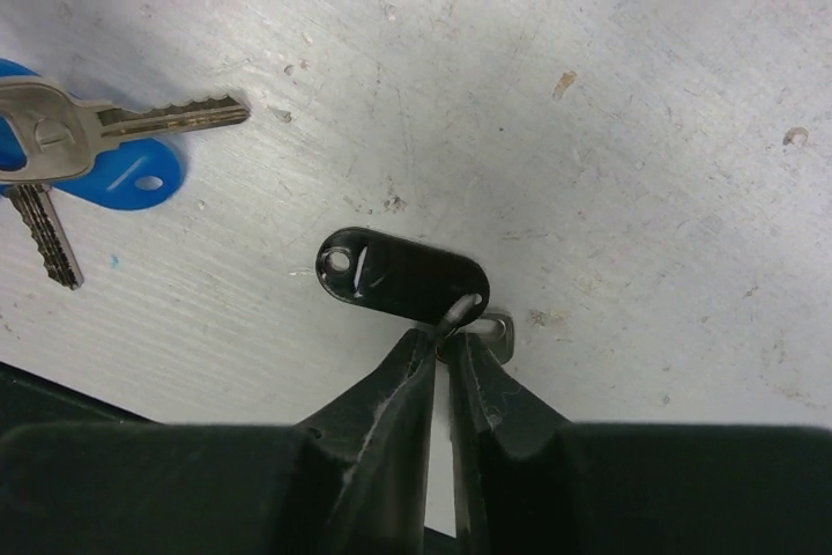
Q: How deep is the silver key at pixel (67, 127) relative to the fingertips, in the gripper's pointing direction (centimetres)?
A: 0.8 cm
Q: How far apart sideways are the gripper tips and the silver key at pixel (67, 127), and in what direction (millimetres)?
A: 76 mm to the left
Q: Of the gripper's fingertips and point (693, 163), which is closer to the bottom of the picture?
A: the gripper's fingertips
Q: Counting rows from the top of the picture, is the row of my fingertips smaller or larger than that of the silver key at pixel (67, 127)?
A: larger
